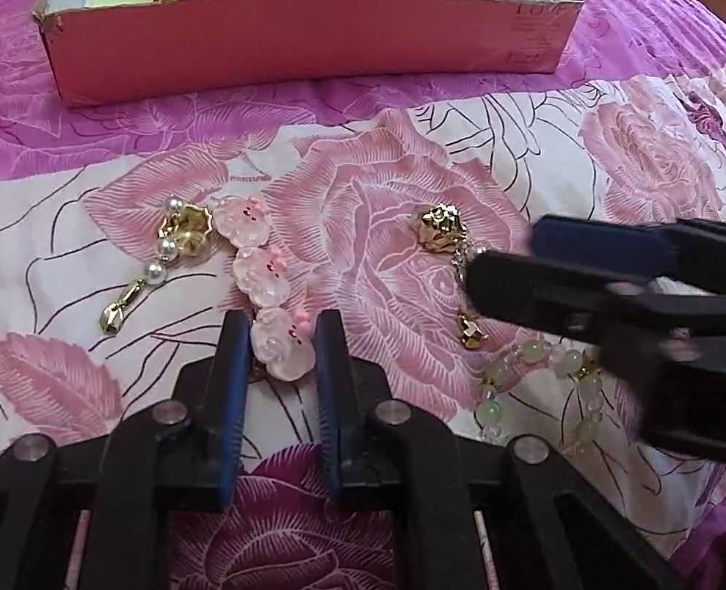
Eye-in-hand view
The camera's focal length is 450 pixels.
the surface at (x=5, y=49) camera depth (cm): 14.6
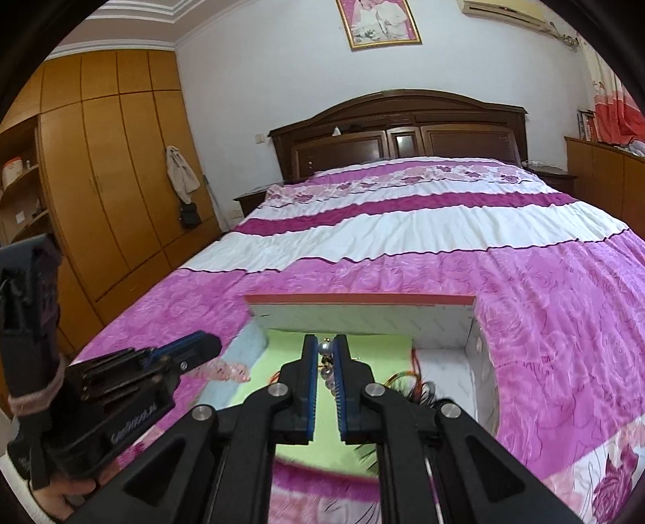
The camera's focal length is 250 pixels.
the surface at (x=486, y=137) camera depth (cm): 131.5
